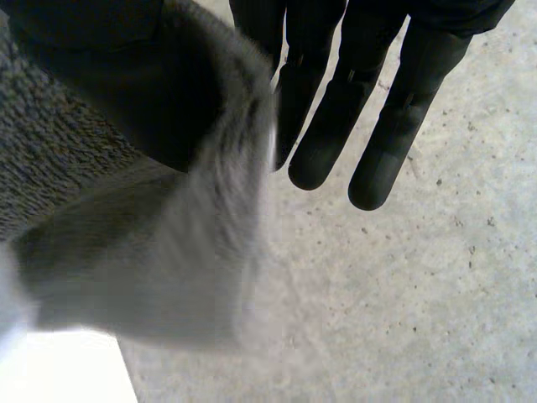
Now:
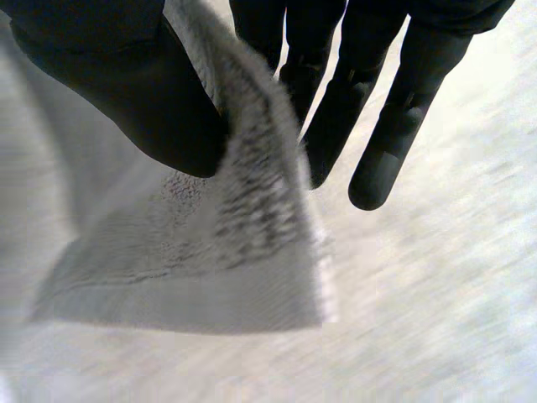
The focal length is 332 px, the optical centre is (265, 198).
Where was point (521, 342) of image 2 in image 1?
out of view
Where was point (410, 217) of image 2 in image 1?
[495, 222]
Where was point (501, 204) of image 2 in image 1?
out of view
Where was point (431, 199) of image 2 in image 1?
[523, 207]
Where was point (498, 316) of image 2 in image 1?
out of view
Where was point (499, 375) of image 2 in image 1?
out of view
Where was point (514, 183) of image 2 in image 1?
out of view
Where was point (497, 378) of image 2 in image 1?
out of view
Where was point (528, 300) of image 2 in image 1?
out of view
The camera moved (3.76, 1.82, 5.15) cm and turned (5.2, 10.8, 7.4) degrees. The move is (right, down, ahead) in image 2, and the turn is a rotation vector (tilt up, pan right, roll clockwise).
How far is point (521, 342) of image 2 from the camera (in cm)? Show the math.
Match in image 1: out of view, so can't triangulate
Depth ~ 55.2 cm
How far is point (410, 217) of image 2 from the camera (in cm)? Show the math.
Match in image 1: (495, 222)
Lens distortion: small
Corrected for the turn = (495, 222) rotated by (-5.2, -10.8, -7.4) degrees = (416, 225)
Disparity in y = 225 - 217 = 8 px, too small to triangulate
Depth ~ 55.9 cm
